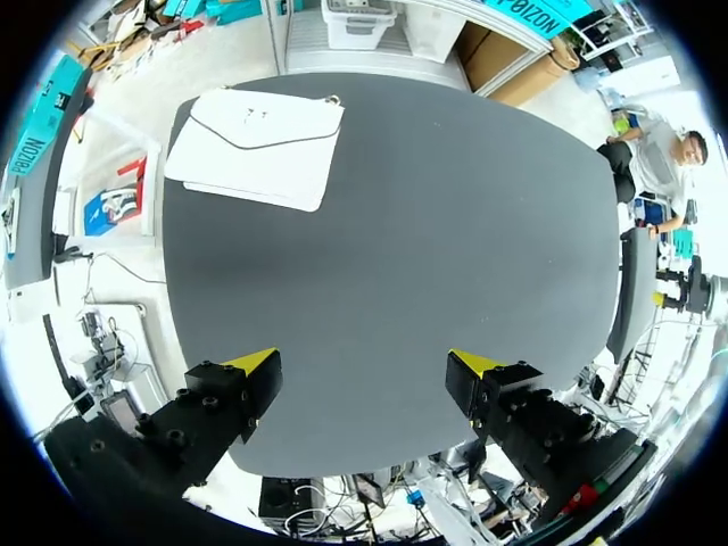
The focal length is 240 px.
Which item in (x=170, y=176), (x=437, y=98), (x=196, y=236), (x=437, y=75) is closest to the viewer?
(x=170, y=176)

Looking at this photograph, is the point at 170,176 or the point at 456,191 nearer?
the point at 170,176

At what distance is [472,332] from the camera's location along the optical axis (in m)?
0.353

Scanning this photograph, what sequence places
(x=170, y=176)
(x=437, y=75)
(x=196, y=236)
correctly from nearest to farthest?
1. (x=170, y=176)
2. (x=196, y=236)
3. (x=437, y=75)

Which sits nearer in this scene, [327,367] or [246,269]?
[246,269]

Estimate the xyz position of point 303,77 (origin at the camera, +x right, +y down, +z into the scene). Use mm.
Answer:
(-91, -289, 268)

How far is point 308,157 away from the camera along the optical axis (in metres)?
0.231

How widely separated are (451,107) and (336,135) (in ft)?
0.730

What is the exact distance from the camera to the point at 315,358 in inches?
12.30

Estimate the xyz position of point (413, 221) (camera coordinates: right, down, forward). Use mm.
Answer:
(67, -67, 317)

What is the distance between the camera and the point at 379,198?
12.05 inches

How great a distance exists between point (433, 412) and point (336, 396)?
180 mm

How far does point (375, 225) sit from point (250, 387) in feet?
0.855

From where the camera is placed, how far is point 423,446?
0.369 m

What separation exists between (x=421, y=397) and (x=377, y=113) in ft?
1.462

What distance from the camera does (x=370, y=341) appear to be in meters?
0.323

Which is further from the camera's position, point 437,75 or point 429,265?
point 437,75

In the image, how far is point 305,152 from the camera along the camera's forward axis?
229mm

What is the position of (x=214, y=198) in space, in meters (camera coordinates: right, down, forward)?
(-0.199, -0.096, 0.267)

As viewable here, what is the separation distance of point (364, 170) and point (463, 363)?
0.271 m

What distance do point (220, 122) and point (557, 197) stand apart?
1.961ft

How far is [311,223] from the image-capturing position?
29.4cm

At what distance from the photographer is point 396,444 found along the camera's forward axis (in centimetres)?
35.6
